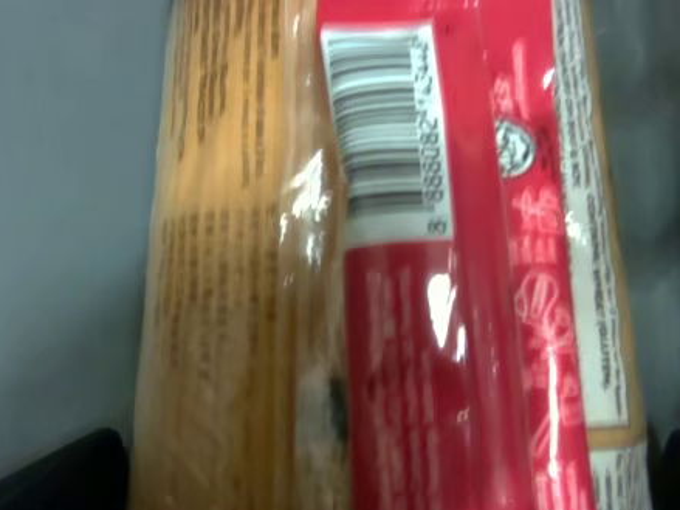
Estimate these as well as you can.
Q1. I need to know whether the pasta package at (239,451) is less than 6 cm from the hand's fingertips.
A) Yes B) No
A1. A) Yes

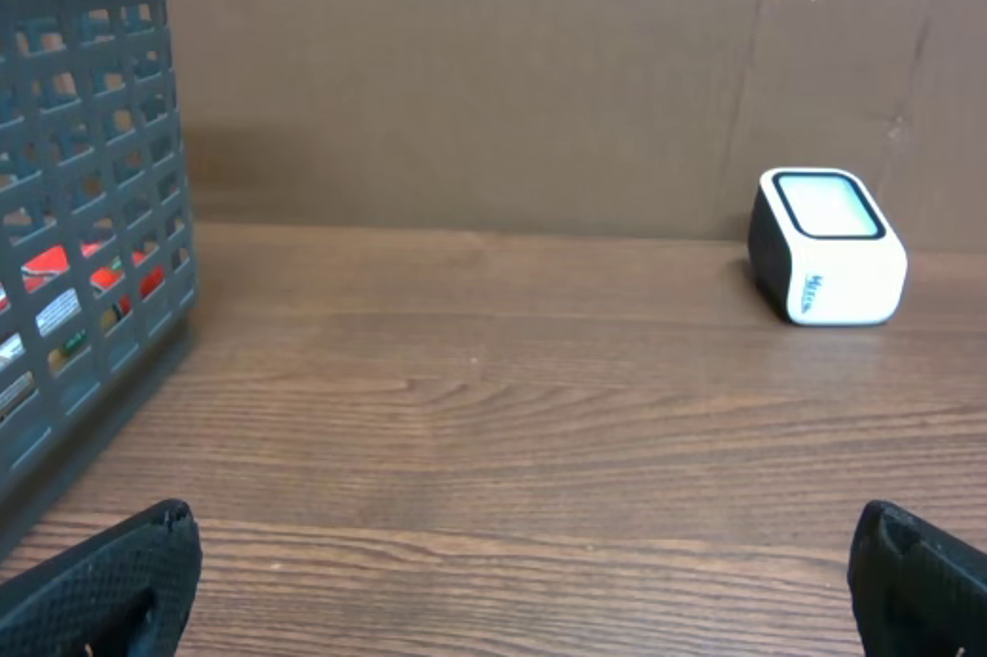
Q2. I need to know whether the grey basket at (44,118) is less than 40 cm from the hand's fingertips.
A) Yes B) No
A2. A) Yes

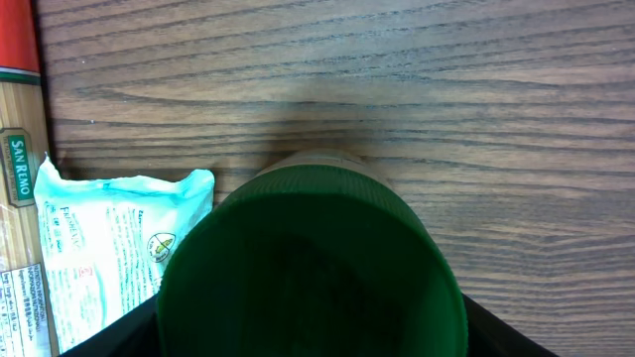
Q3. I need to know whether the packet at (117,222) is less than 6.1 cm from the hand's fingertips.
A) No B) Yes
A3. A) No

